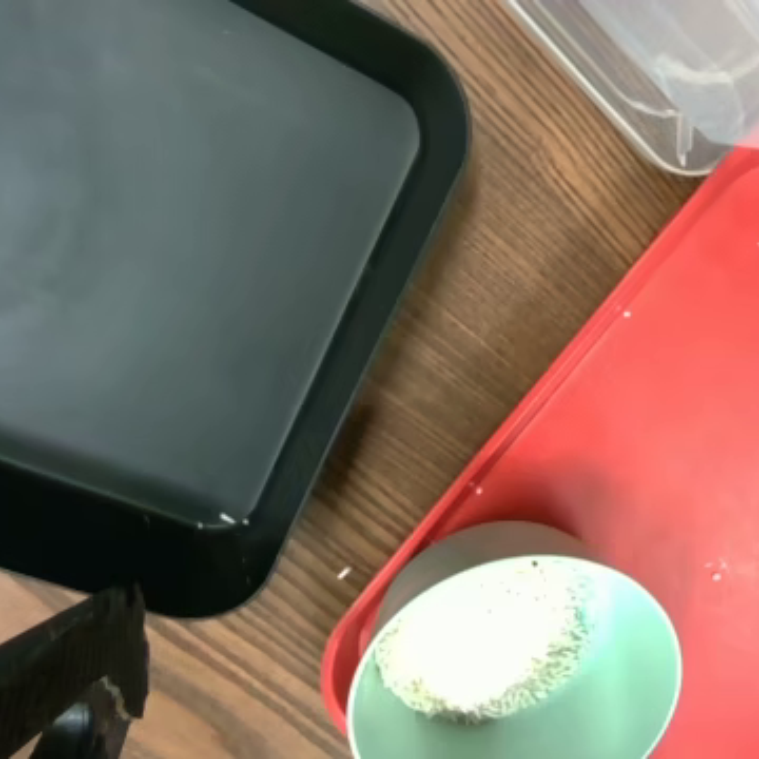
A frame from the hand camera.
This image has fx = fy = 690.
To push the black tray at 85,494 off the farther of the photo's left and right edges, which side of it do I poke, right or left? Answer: Left.
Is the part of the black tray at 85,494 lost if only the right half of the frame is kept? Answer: Yes.
